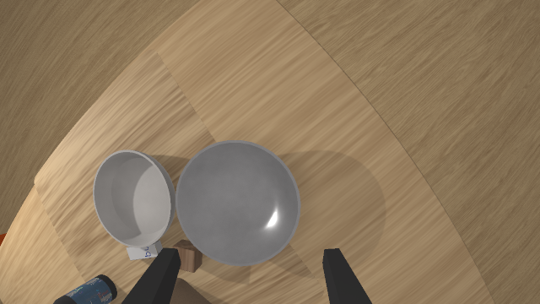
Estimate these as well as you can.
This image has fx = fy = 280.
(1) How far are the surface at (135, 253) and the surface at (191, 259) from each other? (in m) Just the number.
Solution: 0.095
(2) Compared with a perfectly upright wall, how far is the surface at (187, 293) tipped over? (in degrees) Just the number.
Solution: 0
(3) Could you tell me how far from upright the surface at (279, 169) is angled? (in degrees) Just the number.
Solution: 33
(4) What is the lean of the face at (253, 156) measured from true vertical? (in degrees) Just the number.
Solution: 40
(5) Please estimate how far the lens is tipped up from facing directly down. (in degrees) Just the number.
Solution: 7
